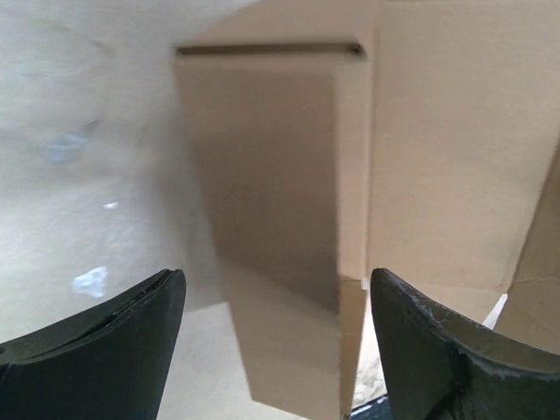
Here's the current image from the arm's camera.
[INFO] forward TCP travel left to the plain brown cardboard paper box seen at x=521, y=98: 3.1 in
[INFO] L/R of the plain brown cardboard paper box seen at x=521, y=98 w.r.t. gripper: right
